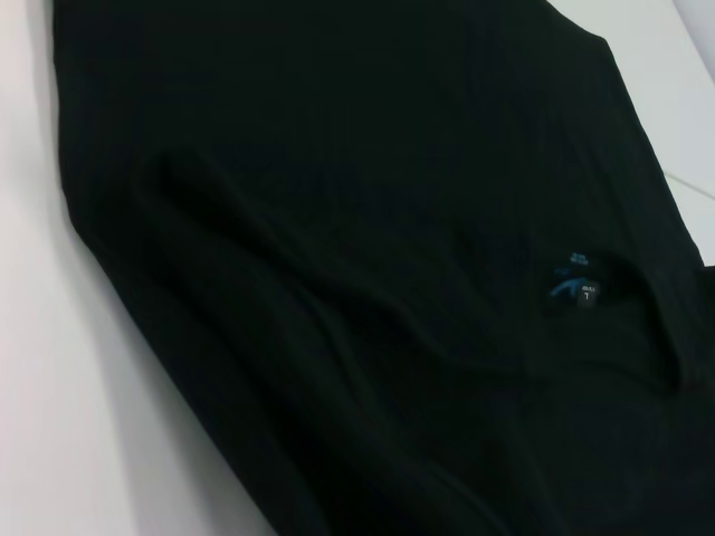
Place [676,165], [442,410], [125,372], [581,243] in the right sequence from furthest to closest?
1. [676,165]
2. [581,243]
3. [442,410]
4. [125,372]

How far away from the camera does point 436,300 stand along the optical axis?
0.287 meters

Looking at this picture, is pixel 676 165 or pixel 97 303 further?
pixel 676 165

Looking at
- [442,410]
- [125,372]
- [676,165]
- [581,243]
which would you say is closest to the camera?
[125,372]

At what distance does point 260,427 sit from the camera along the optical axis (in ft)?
0.673

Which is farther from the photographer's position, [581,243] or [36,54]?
[581,243]

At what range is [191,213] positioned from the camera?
224 mm

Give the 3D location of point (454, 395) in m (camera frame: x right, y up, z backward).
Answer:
(0.041, -0.049, -0.266)

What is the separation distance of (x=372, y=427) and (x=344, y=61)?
7.50 inches

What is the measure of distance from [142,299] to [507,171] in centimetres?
25.0

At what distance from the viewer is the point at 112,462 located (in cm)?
17.9

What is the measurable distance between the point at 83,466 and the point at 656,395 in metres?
0.315

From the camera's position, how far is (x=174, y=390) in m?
0.201

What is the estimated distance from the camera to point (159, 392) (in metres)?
0.197

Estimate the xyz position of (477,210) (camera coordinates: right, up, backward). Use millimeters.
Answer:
(65, 31, -346)

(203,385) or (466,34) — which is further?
(466,34)

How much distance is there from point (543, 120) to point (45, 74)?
325 mm

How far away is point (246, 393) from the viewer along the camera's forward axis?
207mm

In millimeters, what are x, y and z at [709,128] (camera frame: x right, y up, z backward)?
(385, 152, -734)

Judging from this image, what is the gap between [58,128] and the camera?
0.211 meters

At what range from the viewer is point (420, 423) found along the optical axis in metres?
0.250

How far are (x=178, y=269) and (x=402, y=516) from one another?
10.4cm

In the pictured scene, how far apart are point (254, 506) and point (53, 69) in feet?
0.496
